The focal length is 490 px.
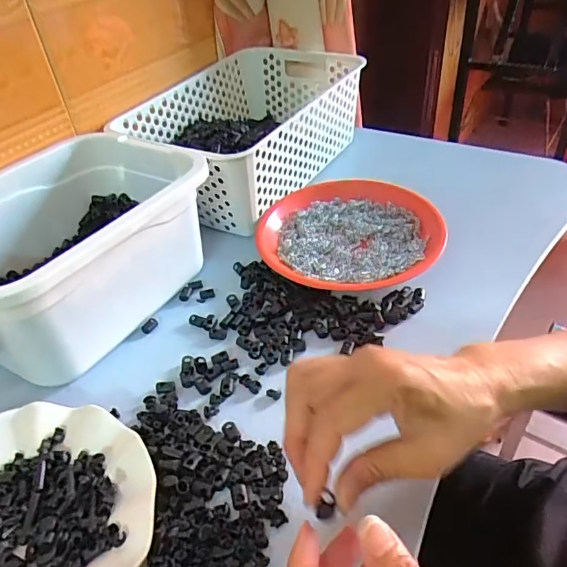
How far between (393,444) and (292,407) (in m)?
0.060

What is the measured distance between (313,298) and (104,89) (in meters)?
0.344

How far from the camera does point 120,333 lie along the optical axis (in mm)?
450

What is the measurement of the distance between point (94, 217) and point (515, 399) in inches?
17.50

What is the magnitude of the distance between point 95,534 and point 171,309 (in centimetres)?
22.2

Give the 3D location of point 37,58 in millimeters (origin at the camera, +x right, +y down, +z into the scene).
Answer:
(-243, -222, 483)

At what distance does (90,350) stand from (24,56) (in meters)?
0.294

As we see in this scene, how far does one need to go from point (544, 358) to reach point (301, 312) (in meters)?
0.211

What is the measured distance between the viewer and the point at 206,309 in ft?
1.565

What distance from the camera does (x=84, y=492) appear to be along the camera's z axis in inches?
12.75

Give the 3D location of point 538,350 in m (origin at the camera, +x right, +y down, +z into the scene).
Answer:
(0.170, 0.045, 0.325)

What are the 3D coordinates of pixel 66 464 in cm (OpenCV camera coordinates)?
(-15.3, 12.8, 34.5)

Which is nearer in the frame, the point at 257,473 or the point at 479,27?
the point at 257,473

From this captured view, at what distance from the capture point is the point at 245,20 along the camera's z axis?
0.684 metres

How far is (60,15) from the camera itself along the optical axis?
47.9cm

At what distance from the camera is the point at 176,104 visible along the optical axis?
63.7 cm

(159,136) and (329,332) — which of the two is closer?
(329,332)

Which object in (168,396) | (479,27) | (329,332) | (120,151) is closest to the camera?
(168,396)

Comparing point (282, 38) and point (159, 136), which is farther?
point (282, 38)

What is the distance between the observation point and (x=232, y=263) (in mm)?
526

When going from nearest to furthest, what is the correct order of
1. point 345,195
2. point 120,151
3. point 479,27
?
point 120,151
point 345,195
point 479,27

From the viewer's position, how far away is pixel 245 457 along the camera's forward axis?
350 millimetres

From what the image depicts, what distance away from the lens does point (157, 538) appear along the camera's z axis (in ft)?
1.010
